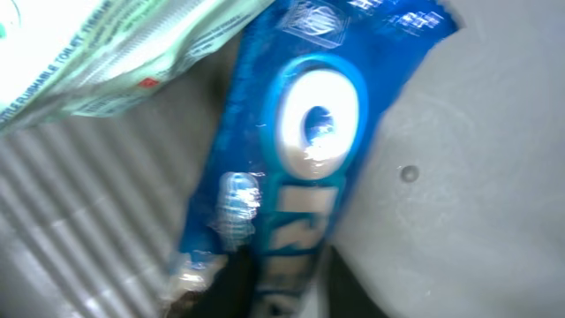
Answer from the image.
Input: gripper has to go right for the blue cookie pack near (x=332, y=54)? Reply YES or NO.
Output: YES.
